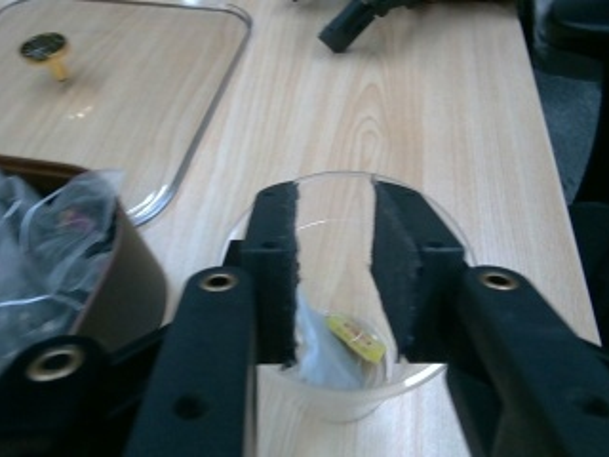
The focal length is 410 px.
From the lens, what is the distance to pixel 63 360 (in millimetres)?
61

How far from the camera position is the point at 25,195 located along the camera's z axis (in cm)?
16.8

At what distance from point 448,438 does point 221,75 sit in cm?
28.2

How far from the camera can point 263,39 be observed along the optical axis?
345 millimetres

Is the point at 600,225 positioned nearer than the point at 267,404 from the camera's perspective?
No

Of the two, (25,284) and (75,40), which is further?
(75,40)

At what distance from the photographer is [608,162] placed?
0.376 metres

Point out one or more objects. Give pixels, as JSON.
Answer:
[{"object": "cup", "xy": [351, 381]}, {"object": "tea bag", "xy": [337, 347]}]

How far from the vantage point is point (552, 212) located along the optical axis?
9.31 inches

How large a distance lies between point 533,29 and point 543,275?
251 mm

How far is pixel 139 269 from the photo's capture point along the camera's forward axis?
17.7cm

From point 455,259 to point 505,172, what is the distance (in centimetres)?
20.1

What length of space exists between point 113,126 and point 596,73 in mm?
374

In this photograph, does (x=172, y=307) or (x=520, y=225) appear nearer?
(x=172, y=307)

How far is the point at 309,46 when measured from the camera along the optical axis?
0.337m

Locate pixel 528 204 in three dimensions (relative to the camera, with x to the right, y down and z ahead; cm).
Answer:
(13.1, -1.4, 24.0)

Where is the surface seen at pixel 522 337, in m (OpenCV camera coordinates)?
(0.033, 0.017, 0.062)

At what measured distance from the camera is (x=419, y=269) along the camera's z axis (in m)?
0.083
